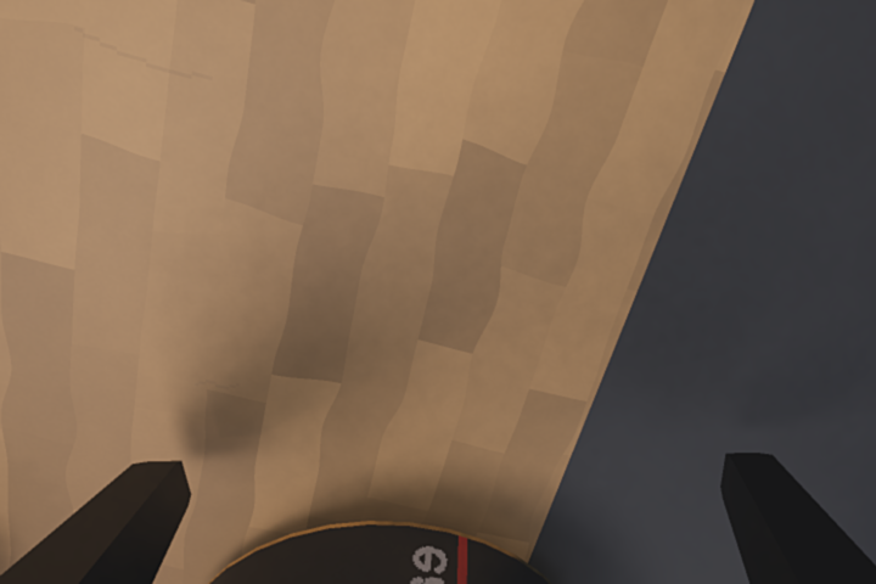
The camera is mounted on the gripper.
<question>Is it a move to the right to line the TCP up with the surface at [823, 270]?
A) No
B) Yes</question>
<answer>B</answer>
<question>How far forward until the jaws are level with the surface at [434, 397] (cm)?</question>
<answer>1.0 cm</answer>
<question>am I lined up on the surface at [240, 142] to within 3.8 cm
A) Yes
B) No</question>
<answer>B</answer>
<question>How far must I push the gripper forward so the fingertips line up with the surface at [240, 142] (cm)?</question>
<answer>0.9 cm</answer>
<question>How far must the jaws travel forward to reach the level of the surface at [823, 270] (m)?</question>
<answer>0.013 m</answer>
